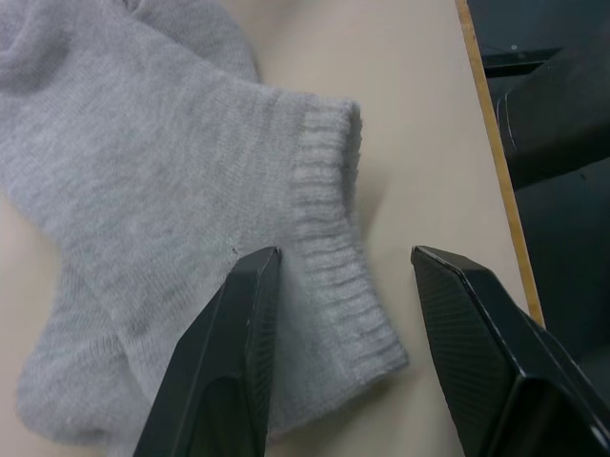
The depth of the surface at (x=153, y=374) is 8.7 cm.
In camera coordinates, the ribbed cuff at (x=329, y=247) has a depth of 9.3 cm.
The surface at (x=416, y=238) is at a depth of 11.1 cm.
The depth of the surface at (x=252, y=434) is 6.5 cm.
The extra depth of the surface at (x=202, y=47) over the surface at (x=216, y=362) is 6.5 cm.
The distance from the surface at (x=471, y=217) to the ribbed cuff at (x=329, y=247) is 4.8 cm.
